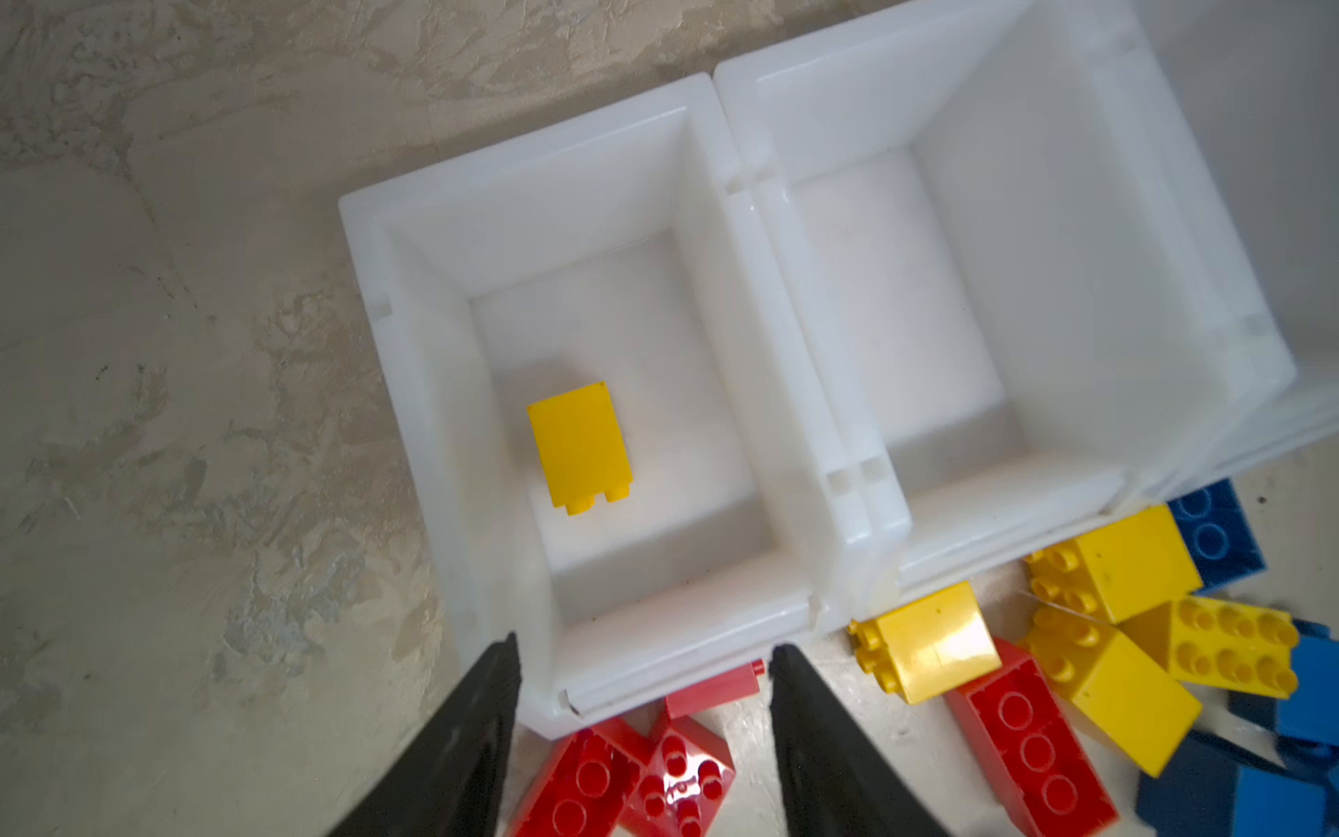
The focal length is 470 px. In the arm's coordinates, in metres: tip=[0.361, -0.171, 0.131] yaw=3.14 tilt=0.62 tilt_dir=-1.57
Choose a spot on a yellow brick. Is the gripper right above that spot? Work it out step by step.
Yellow brick: pixel (927, 646)
Going straight down, the gripper lands at: (652, 572)
Offset right in the picture ≈ 0.103 m
Offset up in the picture ≈ -0.022 m
Picture right, in the arm's axes = (cos(yaw), sin(yaw)) = (cos(3.14), sin(3.14)) = (-1.000, 0.002)
Picture up, in the arm's axes = (-sin(yaw), cos(yaw)) = (-0.002, -1.000)
Move = offset right · picture right + offset up · picture up = 0.103 · (-1.000, 0.002) + (-0.022) · (-0.002, -1.000) = (-0.103, 0.022) m
Goal = tip + move = (0.361, -0.171) + (-0.103, 0.022) = (0.258, -0.149) m
Length of the move = √((-0.103)² + 0.022²) = 0.105 m
Lined up (within 0.02 m)? 0.105 ≥ 0.02, so no
